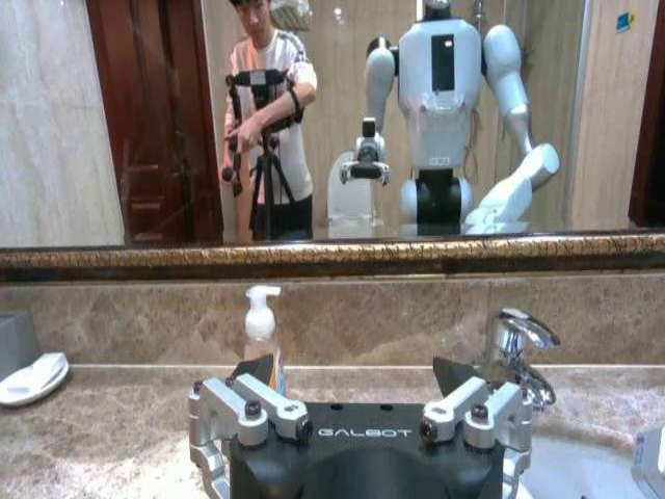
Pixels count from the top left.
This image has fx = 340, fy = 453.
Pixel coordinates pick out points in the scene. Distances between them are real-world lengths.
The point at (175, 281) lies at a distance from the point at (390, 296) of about 15.0 in.
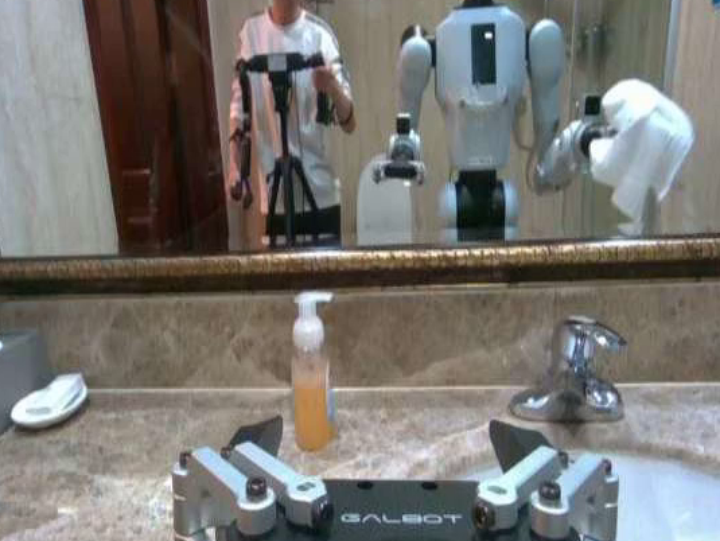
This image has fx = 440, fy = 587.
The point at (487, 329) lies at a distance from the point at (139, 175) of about 75.0 in.
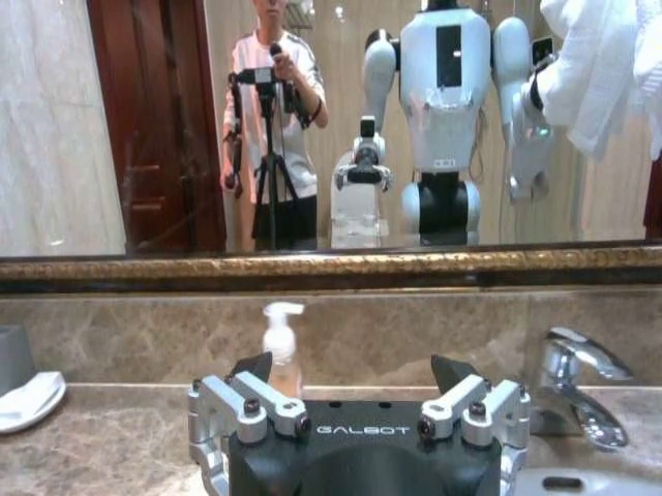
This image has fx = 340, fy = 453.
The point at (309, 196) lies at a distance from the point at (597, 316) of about 33.3 in.
